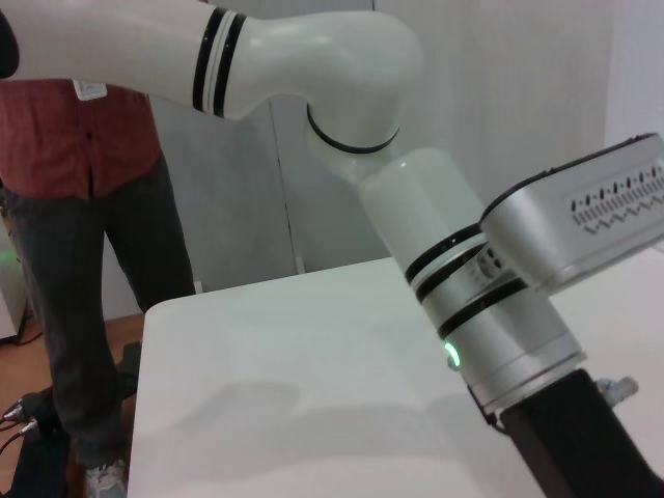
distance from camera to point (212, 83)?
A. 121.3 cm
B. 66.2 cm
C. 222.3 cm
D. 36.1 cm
D
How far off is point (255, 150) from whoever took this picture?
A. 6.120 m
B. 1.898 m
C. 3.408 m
B
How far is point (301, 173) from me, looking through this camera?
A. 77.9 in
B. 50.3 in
A
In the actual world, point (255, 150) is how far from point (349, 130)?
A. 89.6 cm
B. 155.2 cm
B
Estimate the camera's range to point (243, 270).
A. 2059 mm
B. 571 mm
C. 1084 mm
A
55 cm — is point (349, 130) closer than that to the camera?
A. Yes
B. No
A
